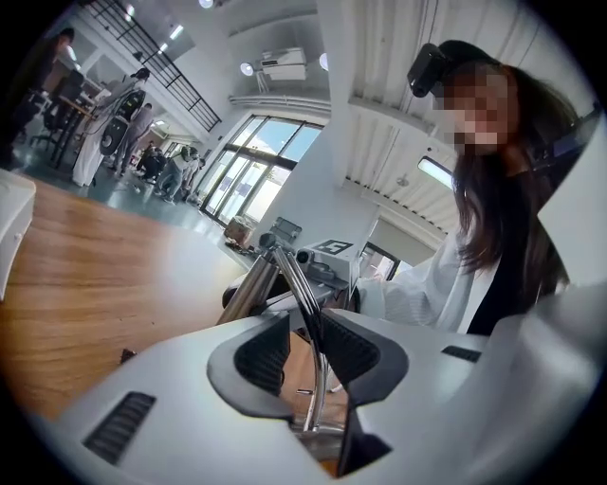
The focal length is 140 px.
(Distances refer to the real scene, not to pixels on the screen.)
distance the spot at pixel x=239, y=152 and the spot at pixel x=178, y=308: Approximately 5.79 metres
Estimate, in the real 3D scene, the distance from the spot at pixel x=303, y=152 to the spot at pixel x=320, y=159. Approximately 0.90 metres
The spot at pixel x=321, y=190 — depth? Approximately 3.33 metres
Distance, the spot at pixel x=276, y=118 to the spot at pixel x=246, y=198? Approximately 3.49 metres
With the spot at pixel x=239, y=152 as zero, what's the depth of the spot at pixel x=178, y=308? Approximately -4.19 metres
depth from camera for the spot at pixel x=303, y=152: Approximately 3.99 metres
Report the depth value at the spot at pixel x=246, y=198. Approximately 4.08 metres
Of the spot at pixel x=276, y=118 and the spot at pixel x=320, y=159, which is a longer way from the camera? The spot at pixel x=276, y=118
